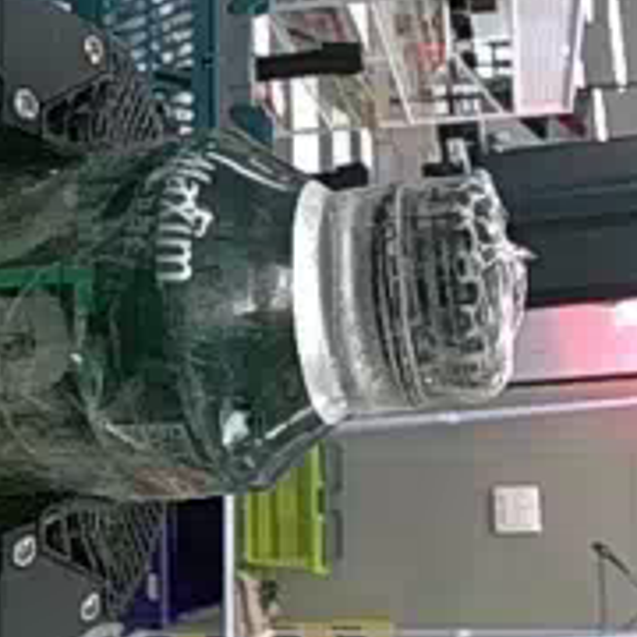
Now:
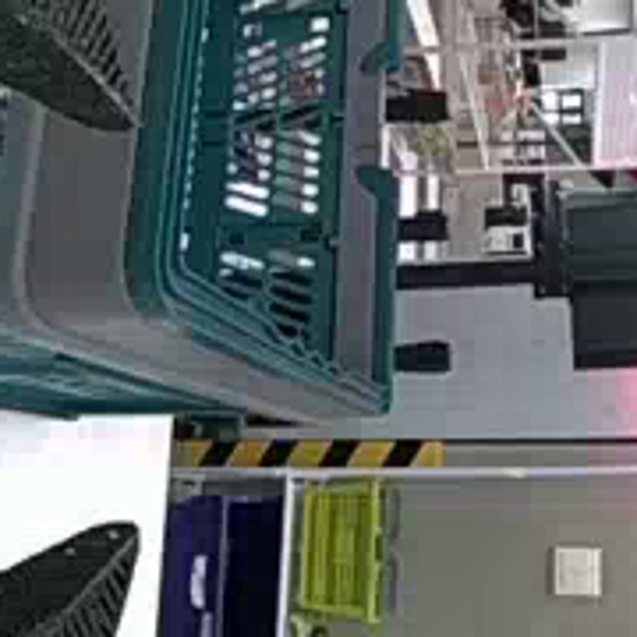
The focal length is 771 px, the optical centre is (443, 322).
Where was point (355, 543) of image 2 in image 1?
[297, 499]
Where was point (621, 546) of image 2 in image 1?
[557, 482]
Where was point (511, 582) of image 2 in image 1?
[454, 523]
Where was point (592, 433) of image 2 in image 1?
[526, 375]
